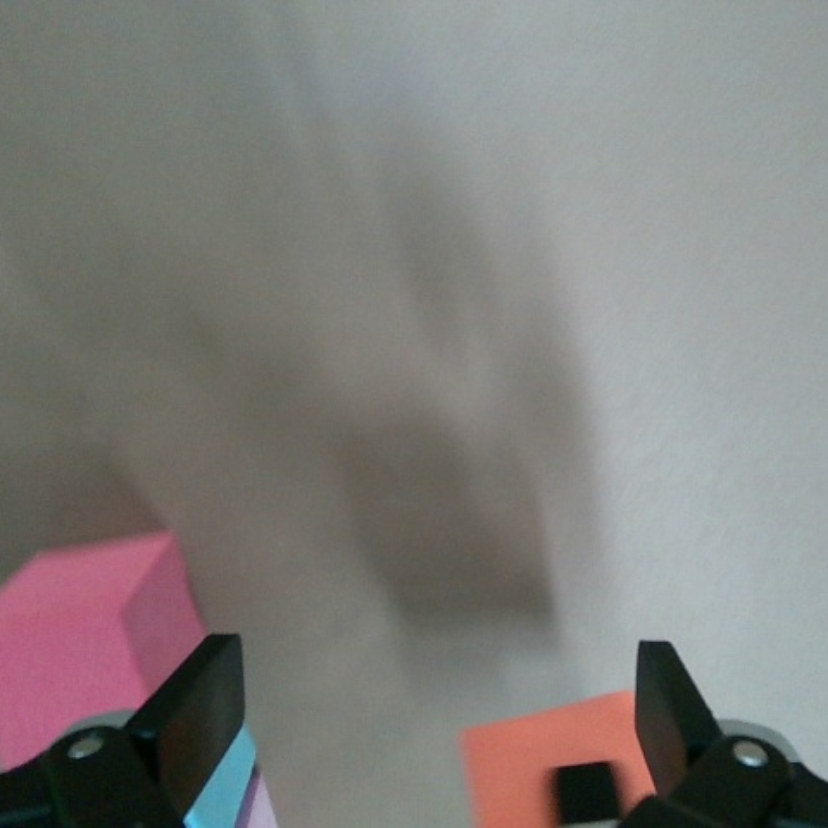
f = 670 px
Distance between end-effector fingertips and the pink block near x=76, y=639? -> 0.142 metres
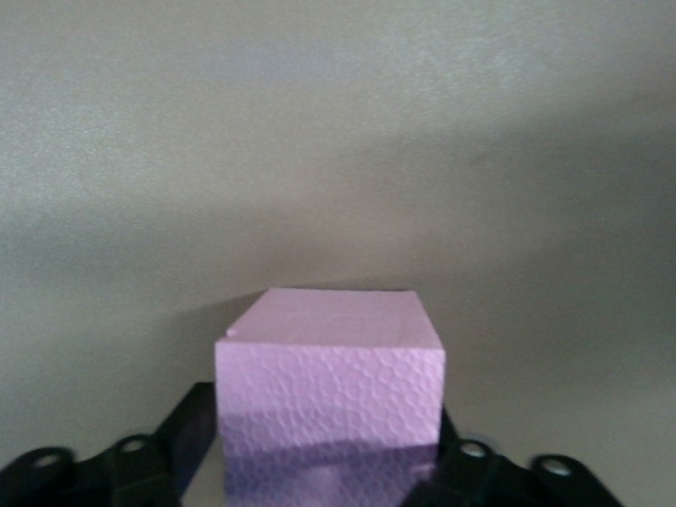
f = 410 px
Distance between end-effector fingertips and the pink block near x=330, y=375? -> 0.064 metres
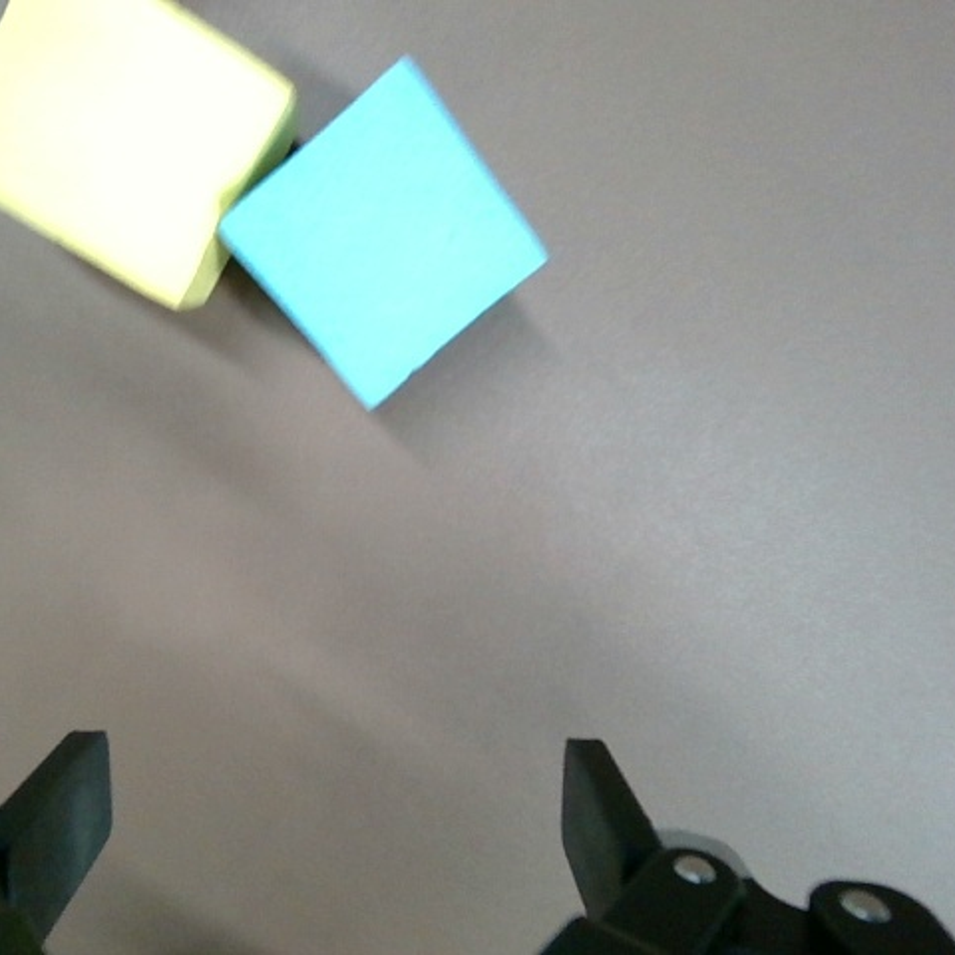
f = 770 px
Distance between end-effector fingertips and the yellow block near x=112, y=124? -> 0.156 metres
